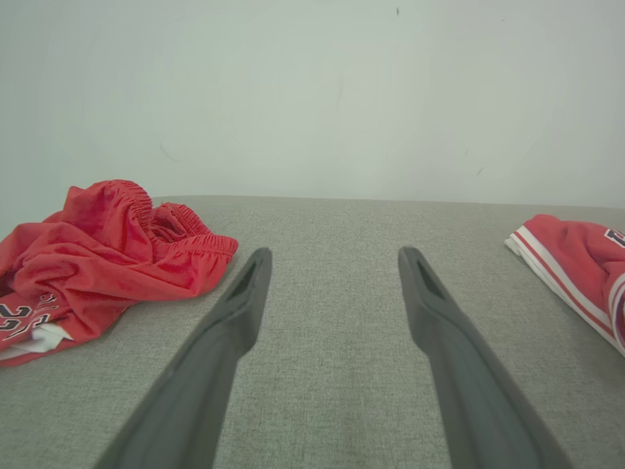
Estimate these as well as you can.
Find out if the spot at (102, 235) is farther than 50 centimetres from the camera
no
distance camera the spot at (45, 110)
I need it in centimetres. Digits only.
58
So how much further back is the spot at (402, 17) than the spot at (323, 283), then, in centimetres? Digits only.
21
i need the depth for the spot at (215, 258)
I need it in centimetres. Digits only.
27
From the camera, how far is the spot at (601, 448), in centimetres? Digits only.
15
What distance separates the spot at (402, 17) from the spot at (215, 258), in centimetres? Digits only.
47
